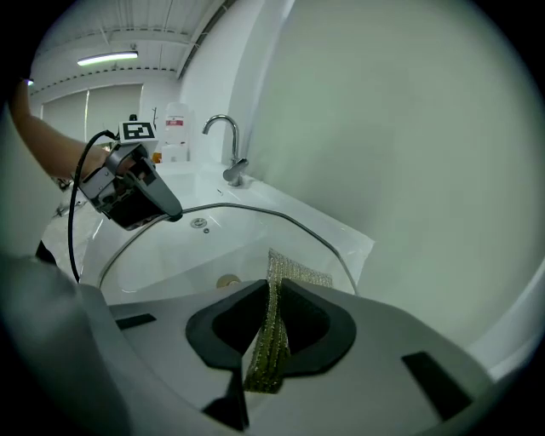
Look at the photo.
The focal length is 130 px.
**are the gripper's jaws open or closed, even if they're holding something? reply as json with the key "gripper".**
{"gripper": "closed"}

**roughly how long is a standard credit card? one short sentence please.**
a standard credit card is about 8.6 cm long.

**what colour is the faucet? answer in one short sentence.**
the faucet is a shiny silver.

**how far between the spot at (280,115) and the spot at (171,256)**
72.6 centimeters

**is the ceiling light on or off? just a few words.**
it's switched on

